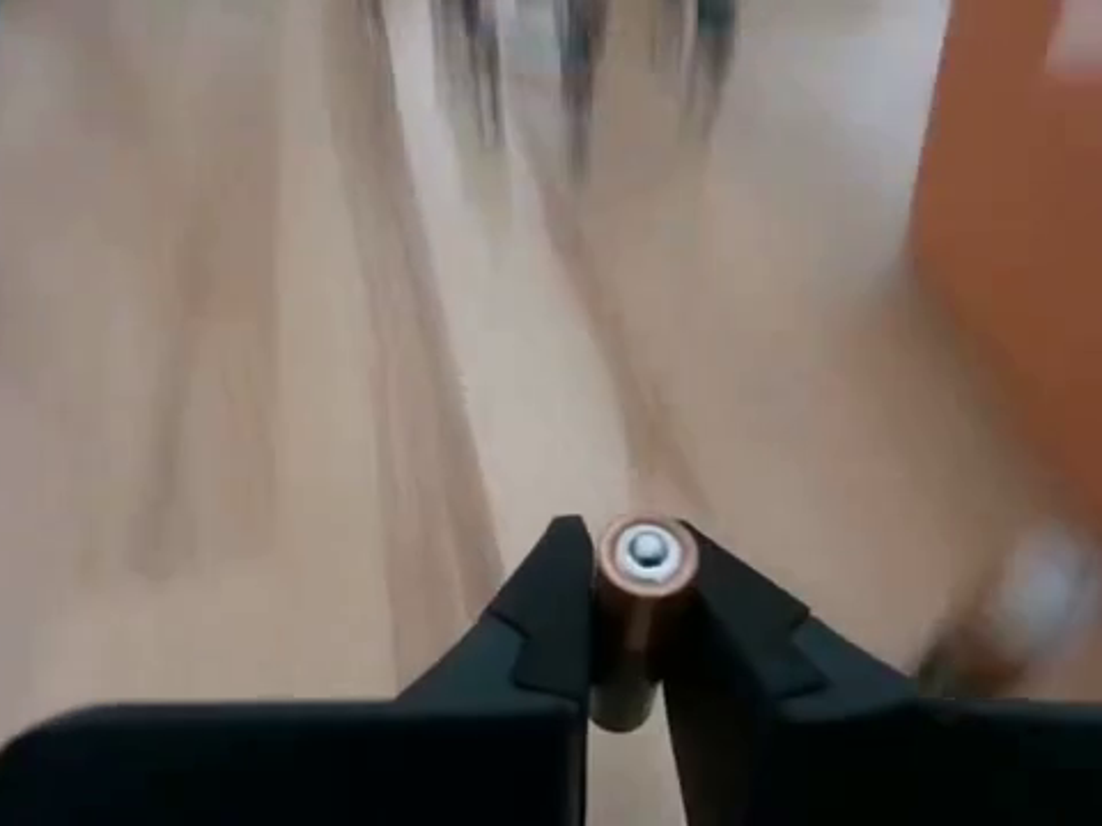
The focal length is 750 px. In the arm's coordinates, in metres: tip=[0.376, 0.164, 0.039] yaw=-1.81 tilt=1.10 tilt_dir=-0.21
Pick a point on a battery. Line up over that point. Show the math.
Battery: at (643, 558)
Spot straight below the gripper: (626, 679)
Error right in the picture ≈ 0.001 m
Error up in the picture ≈ -0.015 m (measured parallel to the ground, though from here the point appears above the landing spot)
Picture right, in the arm's axes = (cos(yaw), sin(yaw)) = (cos(-1.81), sin(-1.81)) = (-0.237, -0.972)
Picture up, in the arm's axes = (-sin(yaw), cos(yaw)) = (0.972, -0.237)
Move = error right × picture right + error up × picture up = 0.001 × (-0.237, -0.972) + (-0.015) × (0.972, -0.237) = (-0.015, 0.003) m
Goal = tip + move = (0.376, 0.164) + (-0.015, 0.003) = (0.361, 0.167) m
Length of the move = √((-0.015)² + 0.003²) = 0.015 m
Already lined up (within 0.02 m)? 0.015 < 0.02, so yes
